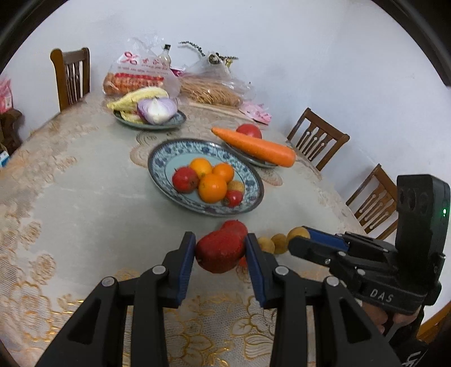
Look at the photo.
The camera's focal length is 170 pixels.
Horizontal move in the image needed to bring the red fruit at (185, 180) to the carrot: right.
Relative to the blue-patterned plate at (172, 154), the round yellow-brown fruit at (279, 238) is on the right in the image.
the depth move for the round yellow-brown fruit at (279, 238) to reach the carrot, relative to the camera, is farther
